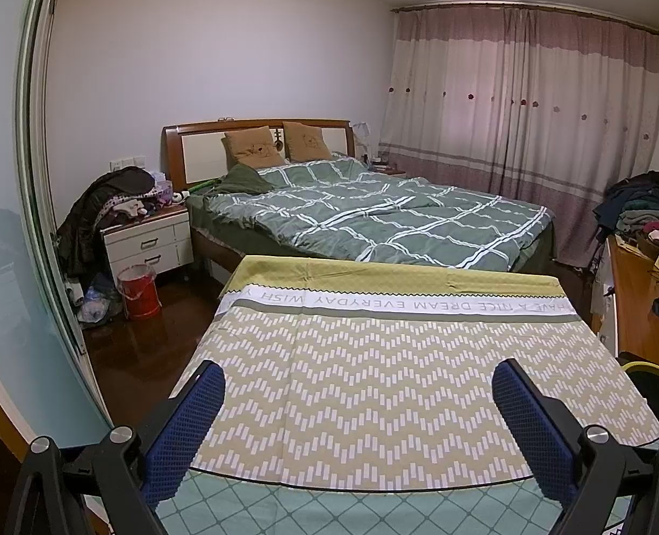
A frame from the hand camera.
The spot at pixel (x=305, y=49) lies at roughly 2.551 metres from the camera.
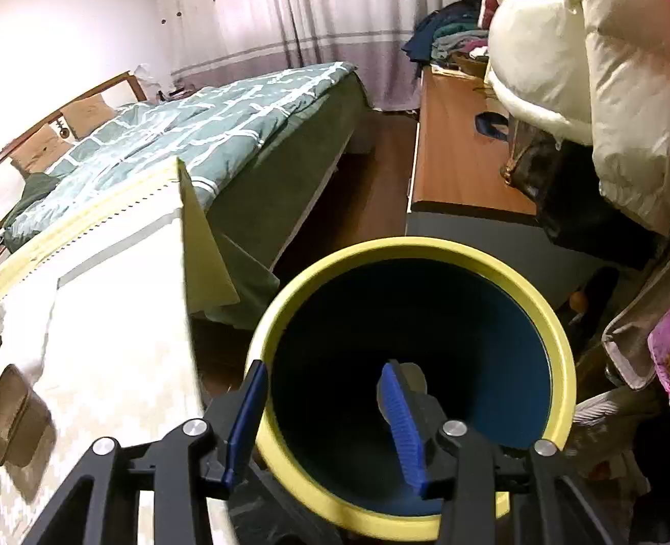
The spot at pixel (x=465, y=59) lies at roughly 1.267 metres from the camera.
